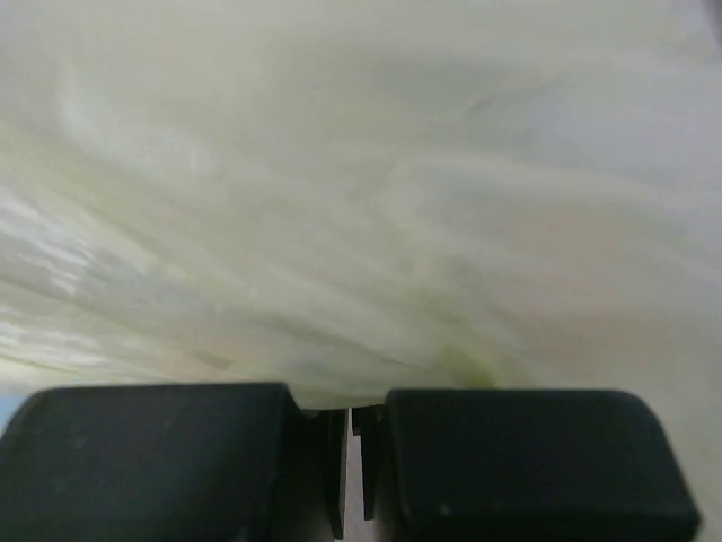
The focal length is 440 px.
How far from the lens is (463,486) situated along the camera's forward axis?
39 mm

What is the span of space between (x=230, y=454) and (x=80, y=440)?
0.015 meters

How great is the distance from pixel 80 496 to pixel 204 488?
11 millimetres

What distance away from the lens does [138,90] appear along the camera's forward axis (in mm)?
238

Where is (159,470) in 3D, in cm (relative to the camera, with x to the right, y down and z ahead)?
(-1.9, 1.9, 4.1)

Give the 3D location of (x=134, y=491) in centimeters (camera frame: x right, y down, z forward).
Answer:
(-2.1, 2.0, 4.0)

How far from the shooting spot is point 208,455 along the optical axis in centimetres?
4.2

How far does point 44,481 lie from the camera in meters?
0.039

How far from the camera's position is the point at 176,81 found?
0.790 feet

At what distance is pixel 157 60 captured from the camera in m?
0.240

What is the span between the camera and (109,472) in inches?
1.60

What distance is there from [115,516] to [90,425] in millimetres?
10

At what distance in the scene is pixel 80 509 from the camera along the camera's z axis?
0.125ft

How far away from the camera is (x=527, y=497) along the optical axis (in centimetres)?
3.8

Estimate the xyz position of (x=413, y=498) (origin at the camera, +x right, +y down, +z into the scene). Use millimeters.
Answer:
(4, 20, 38)
